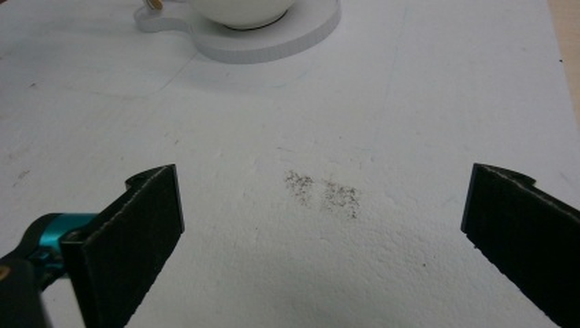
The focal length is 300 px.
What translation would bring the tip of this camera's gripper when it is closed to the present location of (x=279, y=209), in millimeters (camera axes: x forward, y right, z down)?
(71, -15, 20)

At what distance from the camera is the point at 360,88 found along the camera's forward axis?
0.242 metres

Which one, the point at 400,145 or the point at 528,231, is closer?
the point at 528,231

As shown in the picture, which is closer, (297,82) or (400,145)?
(400,145)

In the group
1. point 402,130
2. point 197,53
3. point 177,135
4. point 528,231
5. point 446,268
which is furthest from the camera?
point 197,53

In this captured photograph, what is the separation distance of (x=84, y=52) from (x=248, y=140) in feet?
0.911

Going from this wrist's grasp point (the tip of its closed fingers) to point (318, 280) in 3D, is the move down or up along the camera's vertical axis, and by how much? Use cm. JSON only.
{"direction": "down", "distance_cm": 5.3}

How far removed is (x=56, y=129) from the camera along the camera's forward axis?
26.8cm

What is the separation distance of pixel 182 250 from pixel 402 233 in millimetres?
128

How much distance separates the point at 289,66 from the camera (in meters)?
0.275

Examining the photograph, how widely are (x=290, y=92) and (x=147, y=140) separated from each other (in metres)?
0.125

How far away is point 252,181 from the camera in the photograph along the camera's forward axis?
20.0 centimetres

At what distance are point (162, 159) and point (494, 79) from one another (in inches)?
10.25

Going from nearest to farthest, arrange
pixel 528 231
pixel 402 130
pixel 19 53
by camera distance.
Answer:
pixel 528 231, pixel 402 130, pixel 19 53

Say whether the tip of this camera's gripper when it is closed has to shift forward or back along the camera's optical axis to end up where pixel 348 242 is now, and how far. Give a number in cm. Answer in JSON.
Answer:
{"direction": "forward", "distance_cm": 5.3}

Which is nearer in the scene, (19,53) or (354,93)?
(354,93)

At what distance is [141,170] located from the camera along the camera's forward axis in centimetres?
22.1

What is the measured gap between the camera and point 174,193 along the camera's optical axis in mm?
90

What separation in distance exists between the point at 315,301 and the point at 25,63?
440 mm

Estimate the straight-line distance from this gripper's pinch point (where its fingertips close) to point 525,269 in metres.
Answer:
0.066

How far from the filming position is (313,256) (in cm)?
16.3

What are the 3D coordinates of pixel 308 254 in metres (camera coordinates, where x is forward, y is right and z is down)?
(0.164, 0.011, 0.050)

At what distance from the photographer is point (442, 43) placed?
0.264 metres

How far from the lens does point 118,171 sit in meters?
0.224

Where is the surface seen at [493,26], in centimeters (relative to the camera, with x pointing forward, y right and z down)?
(26.7, 18.5, -12.6)

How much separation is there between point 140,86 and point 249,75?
0.111 meters

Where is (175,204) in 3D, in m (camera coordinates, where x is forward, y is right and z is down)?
(0.090, -0.034, 0.012)
